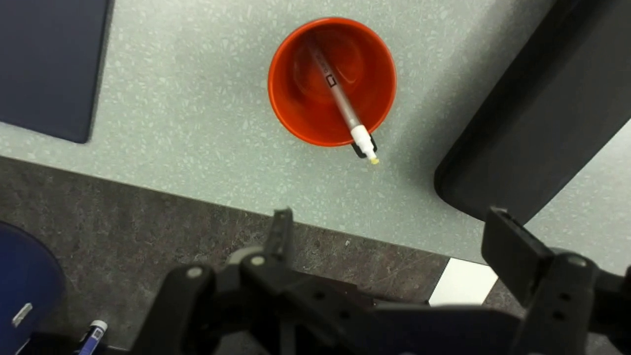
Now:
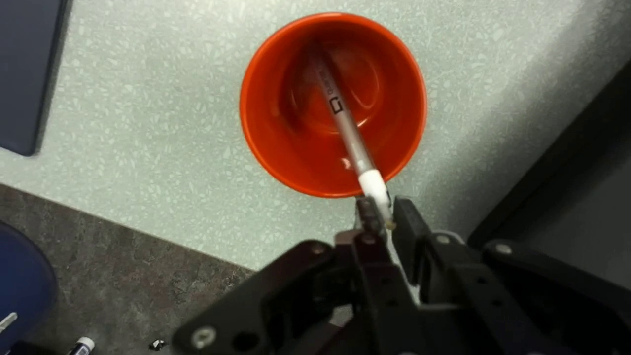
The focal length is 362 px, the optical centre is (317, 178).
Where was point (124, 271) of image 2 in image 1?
[128, 254]
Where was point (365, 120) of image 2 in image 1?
[350, 90]
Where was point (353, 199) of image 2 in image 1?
[348, 148]
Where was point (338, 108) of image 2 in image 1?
[333, 83]
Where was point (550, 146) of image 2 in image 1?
[489, 95]
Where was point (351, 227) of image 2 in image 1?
[346, 173]
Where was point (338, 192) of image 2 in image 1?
[338, 142]
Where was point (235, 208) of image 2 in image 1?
[255, 168]
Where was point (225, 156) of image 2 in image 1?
[244, 127]
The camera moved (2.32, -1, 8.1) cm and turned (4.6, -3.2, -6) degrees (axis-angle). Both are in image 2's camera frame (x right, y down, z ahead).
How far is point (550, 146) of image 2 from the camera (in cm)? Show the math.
Match in image 1: (489, 95)
Lens distortion: small
Without the rotation = (489, 95) rotated by (-4.6, 3.2, 6) degrees = (518, 143)
Shift in x = 518 - 550 = -32 px
Pixels from centre = 518 - 317 = 201 px
Depth = (focal length * move right - pixels from centre * move ahead) / shift = (362 * 2.32 - 201 * 8.1) / (-32) = (839.84 - 1628.1) / (-32) = -788.26 / (-32) = 24.6 cm
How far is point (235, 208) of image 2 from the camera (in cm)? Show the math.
Match in image 1: (255, 168)
Lens distortion: small
Without the rotation = (255, 168) rotated by (-4.6, 3.2, 6) degrees = (275, 192)
Shift in x = 275 - 235 = 40 px
Pixels from centre = 275 - 317 = -42 px
Depth = (focal length * move right - pixels from centre * move ahead) / shift = (362 * 2.32 - (-42) * 8.1) / 40 = (839.84 - (-340.2)) / 40 = 1180.04 / 40 = 29.5 cm
